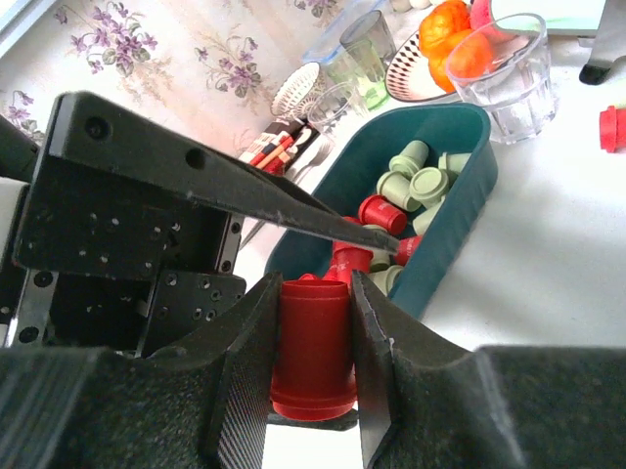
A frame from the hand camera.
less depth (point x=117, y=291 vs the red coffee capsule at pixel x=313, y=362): the red coffee capsule at pixel x=313, y=362
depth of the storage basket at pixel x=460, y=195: 30.3 cm
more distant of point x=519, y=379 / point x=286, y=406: point x=286, y=406
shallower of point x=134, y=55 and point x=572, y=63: point x=572, y=63
